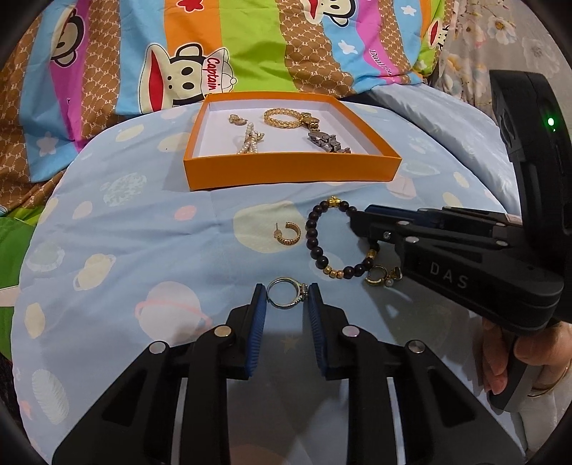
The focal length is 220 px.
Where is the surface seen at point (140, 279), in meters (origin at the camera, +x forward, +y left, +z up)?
(0.122, 0.098, -0.032)

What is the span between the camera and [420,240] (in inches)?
3.73

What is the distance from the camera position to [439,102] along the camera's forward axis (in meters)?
0.505

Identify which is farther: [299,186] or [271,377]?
[299,186]

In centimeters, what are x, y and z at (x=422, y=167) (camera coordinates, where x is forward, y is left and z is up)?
(25.1, -18.8, 9.0)

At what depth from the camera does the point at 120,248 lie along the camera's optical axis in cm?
13.3

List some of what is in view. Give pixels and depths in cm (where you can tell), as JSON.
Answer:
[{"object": "dark bead bracelet", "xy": [318, 251]}, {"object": "pearl", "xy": [381, 277], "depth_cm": 14.1}, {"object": "silver ring", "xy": [287, 293]}, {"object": "gold hoop earring", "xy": [287, 234]}, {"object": "orange box", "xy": [293, 168], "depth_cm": 18.1}, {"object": "striped cartoon quilt", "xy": [250, 53], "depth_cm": 37.0}]

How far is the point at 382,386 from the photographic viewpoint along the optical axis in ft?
0.155

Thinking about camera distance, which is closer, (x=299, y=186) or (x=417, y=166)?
(x=299, y=186)

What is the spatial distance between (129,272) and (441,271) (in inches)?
7.25

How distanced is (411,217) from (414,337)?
3.18 inches

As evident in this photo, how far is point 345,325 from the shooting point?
8.2 cm

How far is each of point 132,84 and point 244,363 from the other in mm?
522

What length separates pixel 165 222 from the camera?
153 mm

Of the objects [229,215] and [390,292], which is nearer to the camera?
[390,292]

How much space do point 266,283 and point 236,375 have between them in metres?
0.072

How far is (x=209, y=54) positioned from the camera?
338mm

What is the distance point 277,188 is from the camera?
0.614ft
